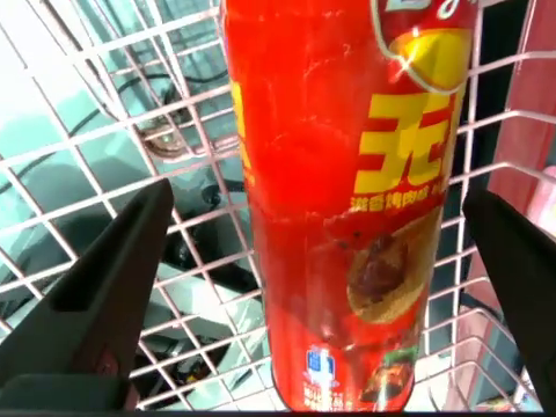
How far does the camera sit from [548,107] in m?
0.26

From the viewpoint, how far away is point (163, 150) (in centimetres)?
58.5

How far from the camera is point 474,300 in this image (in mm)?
422

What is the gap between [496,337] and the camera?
1.373 ft

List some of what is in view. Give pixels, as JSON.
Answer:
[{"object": "red chip canister", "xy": [328, 290]}]

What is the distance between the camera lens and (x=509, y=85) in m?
0.28

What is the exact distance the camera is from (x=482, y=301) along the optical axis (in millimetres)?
412

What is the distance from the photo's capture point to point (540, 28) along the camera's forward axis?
23.9cm
